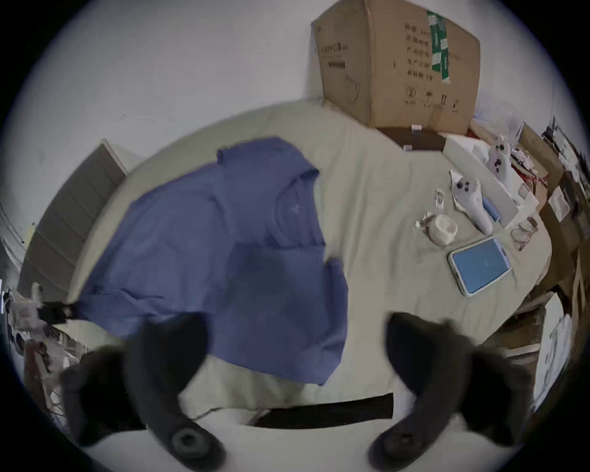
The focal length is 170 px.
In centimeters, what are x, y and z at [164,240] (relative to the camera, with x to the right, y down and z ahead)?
(-27.6, 0.9, 30.3)

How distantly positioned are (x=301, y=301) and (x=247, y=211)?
7.25 inches

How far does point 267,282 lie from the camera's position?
0.221m

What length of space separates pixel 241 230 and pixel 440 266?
31.4 centimetres

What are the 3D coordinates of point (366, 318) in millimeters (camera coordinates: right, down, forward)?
(83, 96, 178)

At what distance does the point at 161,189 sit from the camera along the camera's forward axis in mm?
433

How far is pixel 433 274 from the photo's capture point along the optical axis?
0.187 meters

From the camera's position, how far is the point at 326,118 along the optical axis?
0.536m

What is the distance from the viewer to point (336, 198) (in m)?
0.291

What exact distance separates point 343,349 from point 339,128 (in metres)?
0.556

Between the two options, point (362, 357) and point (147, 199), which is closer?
point (362, 357)

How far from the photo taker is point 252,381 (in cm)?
15.5

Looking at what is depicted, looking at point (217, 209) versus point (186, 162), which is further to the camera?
point (186, 162)

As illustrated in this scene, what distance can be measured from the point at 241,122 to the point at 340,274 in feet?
2.641

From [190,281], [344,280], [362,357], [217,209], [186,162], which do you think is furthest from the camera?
[186,162]

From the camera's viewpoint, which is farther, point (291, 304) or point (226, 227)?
point (226, 227)

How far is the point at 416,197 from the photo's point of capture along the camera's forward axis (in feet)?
0.875

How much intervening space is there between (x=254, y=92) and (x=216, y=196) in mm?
834

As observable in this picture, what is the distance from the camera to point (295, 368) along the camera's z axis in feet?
0.513

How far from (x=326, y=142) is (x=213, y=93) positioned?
0.830 meters

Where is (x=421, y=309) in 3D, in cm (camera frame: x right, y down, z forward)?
(15.8, 9.1, 16.7)

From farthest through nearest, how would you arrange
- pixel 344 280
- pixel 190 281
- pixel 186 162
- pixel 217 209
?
pixel 186 162 → pixel 217 209 → pixel 190 281 → pixel 344 280

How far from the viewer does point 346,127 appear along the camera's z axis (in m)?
0.465
